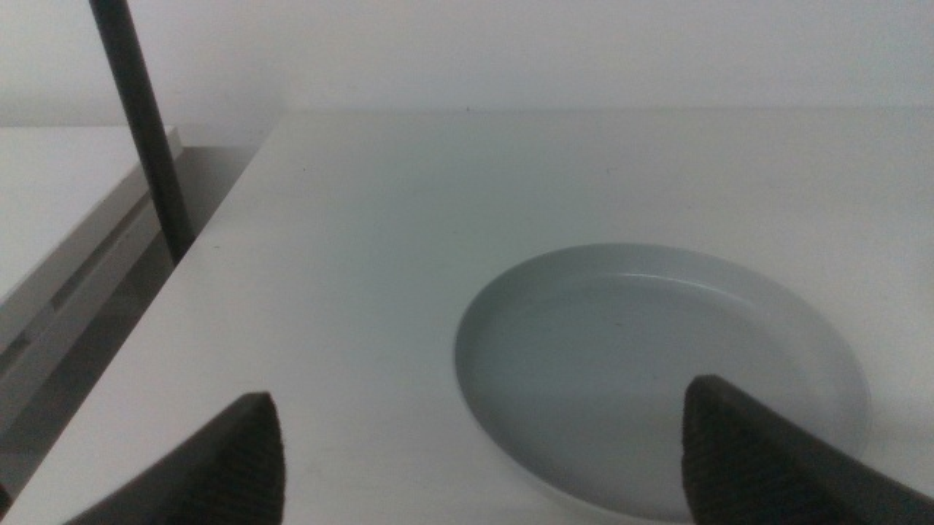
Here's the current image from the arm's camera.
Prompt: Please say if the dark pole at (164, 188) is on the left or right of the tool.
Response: left

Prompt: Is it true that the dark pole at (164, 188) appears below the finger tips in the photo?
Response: no

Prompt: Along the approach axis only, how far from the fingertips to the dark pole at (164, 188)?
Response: around 32.1 cm

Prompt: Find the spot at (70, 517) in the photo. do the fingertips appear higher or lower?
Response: higher

